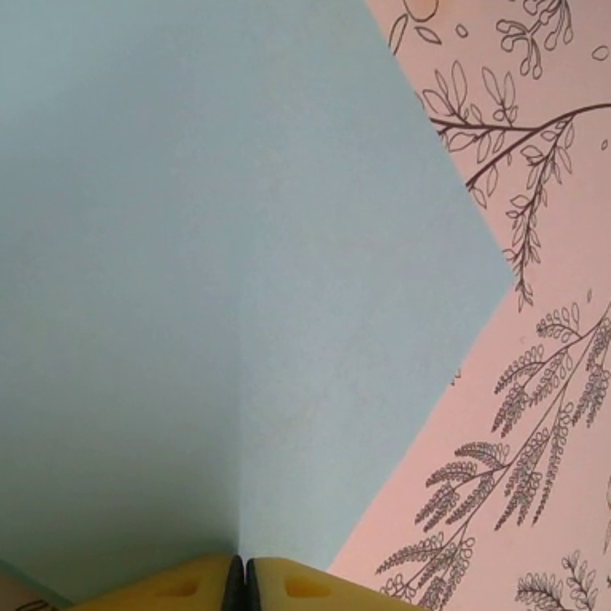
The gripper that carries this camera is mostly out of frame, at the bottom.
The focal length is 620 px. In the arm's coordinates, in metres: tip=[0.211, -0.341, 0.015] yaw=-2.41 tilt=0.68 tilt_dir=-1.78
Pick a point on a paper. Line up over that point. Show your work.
Paper: pixel (114, 260)
Going straight down, the gripper lands at: (236, 580)
Gap right in the image ~ -0.019 m
Gap up in the image ~ 0.048 m
Image right, in the arm's axes = (cos(yaw), sin(yaw)) = (cos(-2.41), sin(-2.41)) = (-0.744, -0.668)
Image up, in the arm's axes = (-sin(yaw), cos(yaw)) = (0.668, -0.744)
Move = gap right * image right + gap up * image up = -0.019 * (-0.744, -0.668) + 0.048 * (0.668, -0.744) = (0.046, -0.023) m
New position = tip + move = (0.211, -0.341) + (0.046, -0.023) = (0.257, -0.364) m
Length of the move = sqrt(0.046**2 + (-0.023)**2) = 0.051 m
Lined up already (within 0.02 m)? 0.051 >= 0.02, so no
